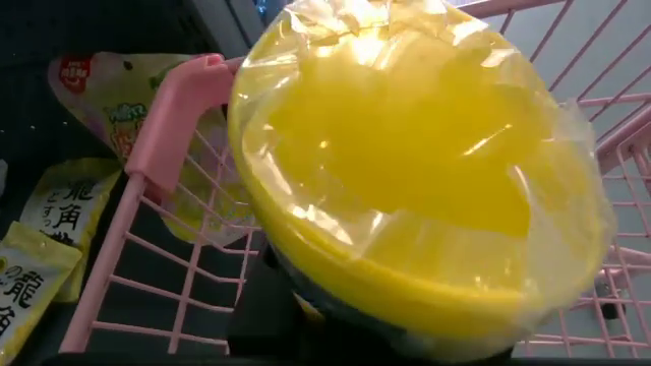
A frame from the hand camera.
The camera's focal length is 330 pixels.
Tell me if point (x=234, y=264) is beyond 20cm from the camera. (yes/no)
Answer:
Yes.
As seen in the photo, which lies farther from the camera: point (x=41, y=337) or point (x=115, y=74)? Answer in a sentence.
Answer:
Point (x=41, y=337) is farther.
From where this photo was taken, how far away is point (x=121, y=16)? I need it in centimeters. Tell me briefly.
Answer:
26.9cm.
